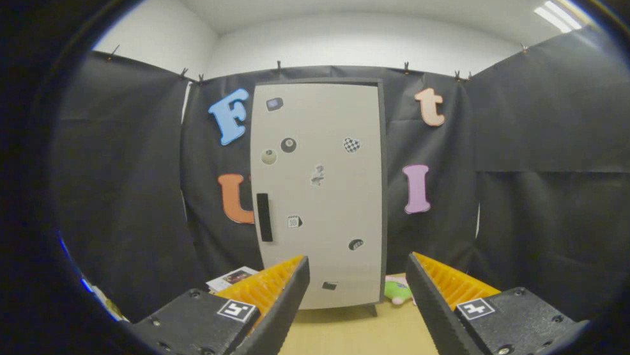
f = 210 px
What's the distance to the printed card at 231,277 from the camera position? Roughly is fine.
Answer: Approximately 73 centimeters.
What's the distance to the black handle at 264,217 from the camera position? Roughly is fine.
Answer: Approximately 46 centimeters.
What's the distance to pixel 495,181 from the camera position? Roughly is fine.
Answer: Approximately 85 centimeters.
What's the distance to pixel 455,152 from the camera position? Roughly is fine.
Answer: Approximately 102 centimeters.
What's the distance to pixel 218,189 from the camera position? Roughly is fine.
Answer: Approximately 110 centimeters.
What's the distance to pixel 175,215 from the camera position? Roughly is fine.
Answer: Approximately 101 centimeters.
